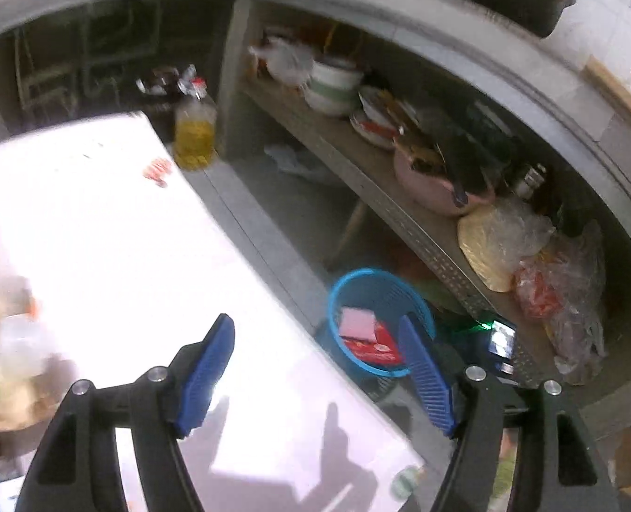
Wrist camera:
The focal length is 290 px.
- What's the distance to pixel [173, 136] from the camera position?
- approx. 101.0 cm
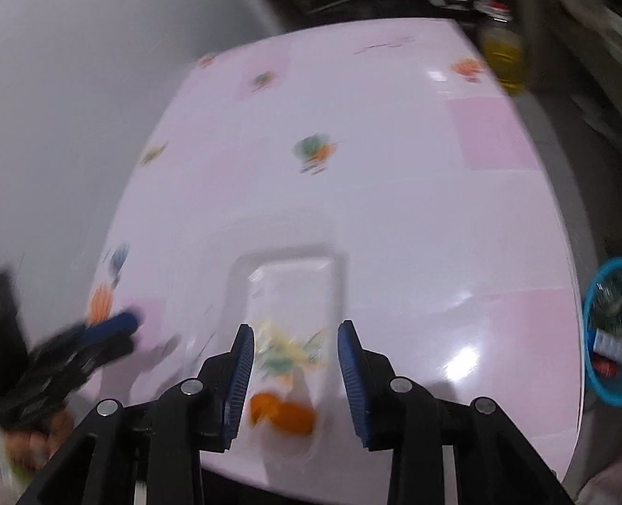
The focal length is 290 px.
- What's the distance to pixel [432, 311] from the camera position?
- approx. 17.8 cm
